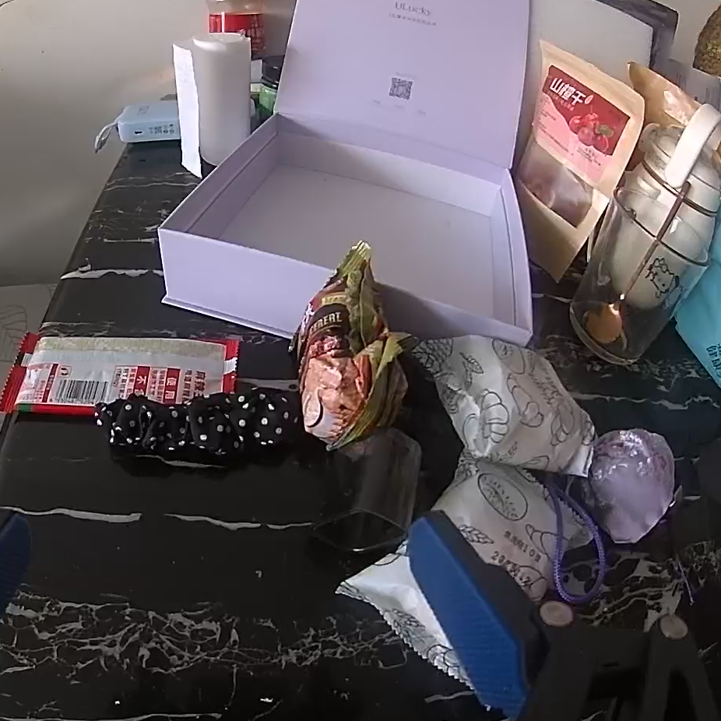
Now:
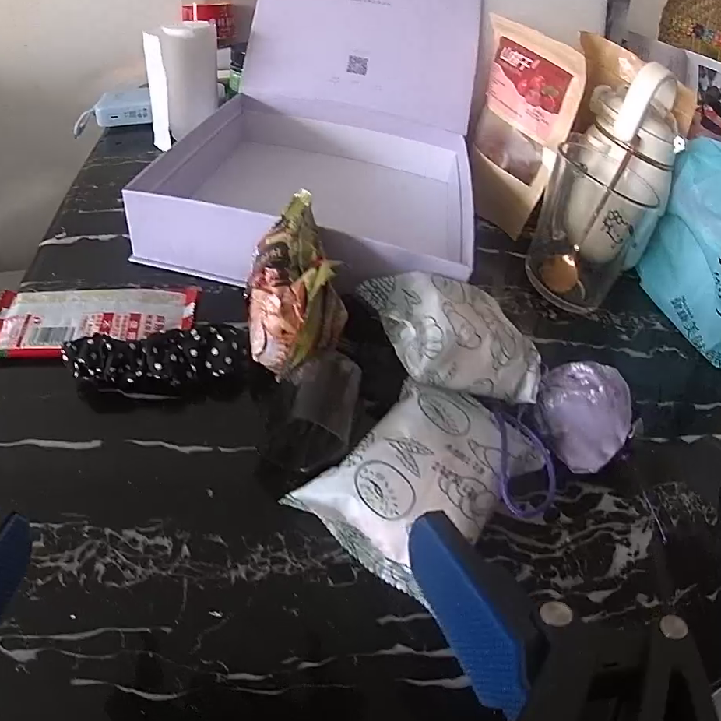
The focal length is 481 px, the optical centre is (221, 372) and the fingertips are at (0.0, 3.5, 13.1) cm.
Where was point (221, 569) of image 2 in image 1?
[271, 655]
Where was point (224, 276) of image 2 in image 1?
[267, 324]
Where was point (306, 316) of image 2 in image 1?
[369, 394]
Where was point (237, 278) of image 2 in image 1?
[281, 328]
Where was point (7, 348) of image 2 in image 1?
[32, 402]
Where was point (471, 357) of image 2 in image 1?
[531, 435]
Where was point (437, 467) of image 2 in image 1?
[496, 556]
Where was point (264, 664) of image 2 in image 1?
out of view
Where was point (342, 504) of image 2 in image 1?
[400, 595]
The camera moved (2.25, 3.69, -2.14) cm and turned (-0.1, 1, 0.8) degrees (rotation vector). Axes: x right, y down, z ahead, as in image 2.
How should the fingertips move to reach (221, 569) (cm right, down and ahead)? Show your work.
Same point in image 1: (271, 655)
Lens distortion: too large to triangulate
Depth ≈ 22.1 cm
Right of the camera ≈ 0.0 cm
Down from the camera ≈ 9.6 cm
From the fingertips = (right, down, depth) - fingertips = (0.0, 9.6, 22.1) - (0.0, 3.5, 13.1) = (0.0, 6.1, 9.0) cm
Between the fingers? no
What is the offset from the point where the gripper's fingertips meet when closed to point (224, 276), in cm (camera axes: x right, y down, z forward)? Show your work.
Same point in image 1: (267, 324)
Lens distortion: small
Corrected for the turn = (267, 324) rotated by (0.1, -1, -0.8) degrees = (258, 323)
Shift in y = 323 - 276 = 47 px
Pixels from centre = 323 - 372 = -49 px
Depth = (focal length * move down - pixels from centre * move ahead) / shift = (481 * 3.69 - (-49) * (-2.14)) / 47 = (1774.89 - 104.86) / 47 = 1670.03 / 47 = 35.5 cm
Right of the camera ≈ 0.3 cm
Down from the camera ≈ -7.2 cm
From the fingertips = (right, down, depth) - fingertips = (0.3, -7.2, 35.5) - (0.0, 3.5, 13.1) = (0.3, -10.7, 22.4) cm
Between the fingers? no
